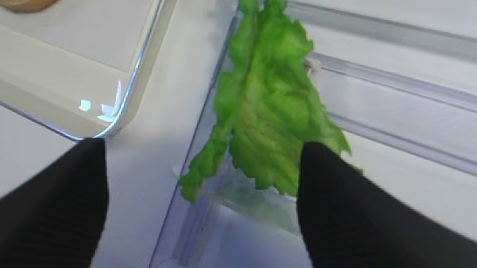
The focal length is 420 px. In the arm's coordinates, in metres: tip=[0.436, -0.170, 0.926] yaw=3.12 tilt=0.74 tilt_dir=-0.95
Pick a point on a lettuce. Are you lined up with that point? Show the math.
Lettuce: at (269, 110)
Where the gripper would land, going straight down: (286, 160)
Error right in the image ≈ 0.004 m
Error up in the image ≈ 0.019 m
Image right, in the arm's axes = (cos(yaw), sin(yaw)) = (cos(3.12), sin(3.12)) = (-1.000, 0.022)
Image up, in the arm's axes = (-sin(yaw), cos(yaw)) = (-0.022, -1.000)
Move = error right × image right + error up × image up = 0.004 × (-1.000, 0.022) + 0.019 × (-0.022, -1.000) = (-0.004, -0.019) m
Goal = tip + move = (0.436, -0.170) + (-0.004, -0.019) = (0.432, -0.189) m
Distance to move = √((-0.004)² + (-0.019)²) = 0.019 m
Lined up (within 0.02 m)? 0.019 < 0.02, so yes
